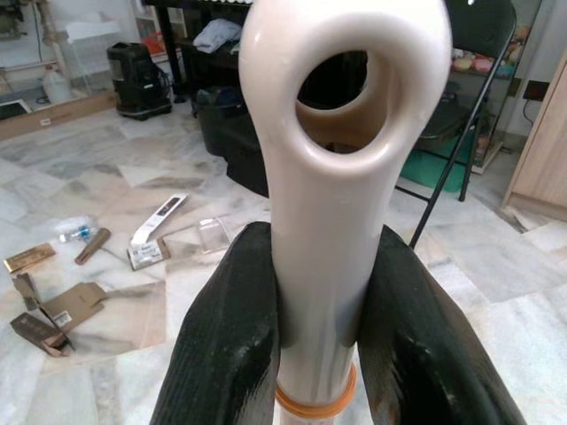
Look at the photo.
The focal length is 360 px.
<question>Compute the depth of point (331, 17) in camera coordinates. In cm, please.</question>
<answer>Looks like 7.3 cm.</answer>
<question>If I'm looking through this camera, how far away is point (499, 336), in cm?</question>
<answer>Around 95.4 cm.</answer>
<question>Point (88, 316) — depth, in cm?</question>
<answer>103.9 cm.</answer>
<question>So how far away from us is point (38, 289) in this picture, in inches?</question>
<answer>It's roughly 44.7 in from the lens.</answer>
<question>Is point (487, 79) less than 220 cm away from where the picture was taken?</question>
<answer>Yes</answer>
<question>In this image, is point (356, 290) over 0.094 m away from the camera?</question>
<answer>No</answer>
